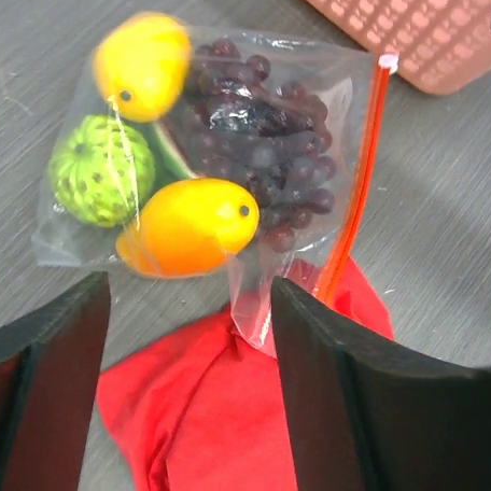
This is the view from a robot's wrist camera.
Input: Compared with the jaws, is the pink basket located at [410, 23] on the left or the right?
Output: Looks like right.
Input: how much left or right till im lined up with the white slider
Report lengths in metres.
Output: Roughly 0.155 m to the right.
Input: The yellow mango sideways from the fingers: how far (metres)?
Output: 0.034 m to the left or so.
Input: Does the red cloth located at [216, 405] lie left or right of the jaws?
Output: I'd say right.
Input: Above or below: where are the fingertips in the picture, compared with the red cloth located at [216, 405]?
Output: In the picture, the fingertips are above the red cloth located at [216, 405].
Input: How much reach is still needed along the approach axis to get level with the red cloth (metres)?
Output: Something like 0.008 m.
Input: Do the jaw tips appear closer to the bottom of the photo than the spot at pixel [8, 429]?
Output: No.
